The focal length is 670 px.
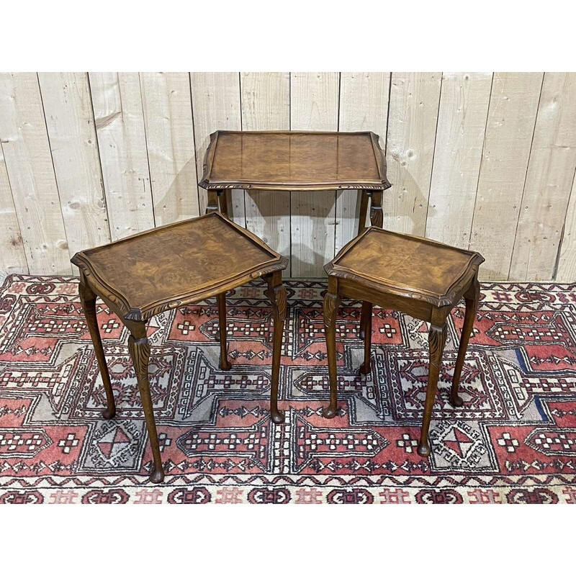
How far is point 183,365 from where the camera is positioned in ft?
9.15

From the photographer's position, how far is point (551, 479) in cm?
229

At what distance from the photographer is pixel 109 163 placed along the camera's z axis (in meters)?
3.08

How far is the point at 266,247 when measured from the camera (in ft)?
7.42

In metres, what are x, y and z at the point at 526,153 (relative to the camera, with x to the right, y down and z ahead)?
(1.06, -0.60, 2.99)

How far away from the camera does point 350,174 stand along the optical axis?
254cm

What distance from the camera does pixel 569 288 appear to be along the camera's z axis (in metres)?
3.27

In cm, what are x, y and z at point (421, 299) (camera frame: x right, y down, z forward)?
(42, 3, 209)

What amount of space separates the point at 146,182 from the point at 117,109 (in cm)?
35

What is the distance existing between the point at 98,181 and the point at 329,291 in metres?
1.42

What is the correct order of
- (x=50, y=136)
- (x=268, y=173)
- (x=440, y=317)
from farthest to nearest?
(x=50, y=136) → (x=268, y=173) → (x=440, y=317)

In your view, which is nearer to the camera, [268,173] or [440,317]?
[440,317]

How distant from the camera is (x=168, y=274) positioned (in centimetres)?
213

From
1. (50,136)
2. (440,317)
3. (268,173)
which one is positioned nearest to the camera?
(440,317)

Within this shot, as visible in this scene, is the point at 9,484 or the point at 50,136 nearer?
the point at 9,484

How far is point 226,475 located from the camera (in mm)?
2299

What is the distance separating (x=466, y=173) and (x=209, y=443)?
1.67m

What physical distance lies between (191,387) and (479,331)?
4.21ft

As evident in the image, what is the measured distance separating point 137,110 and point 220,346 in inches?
43.5

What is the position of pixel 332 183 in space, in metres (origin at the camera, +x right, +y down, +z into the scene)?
(0.16, -0.39, 2.49)

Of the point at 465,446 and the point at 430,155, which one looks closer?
the point at 465,446

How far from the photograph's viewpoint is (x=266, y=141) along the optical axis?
2809 millimetres

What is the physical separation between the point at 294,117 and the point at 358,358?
3.57 ft
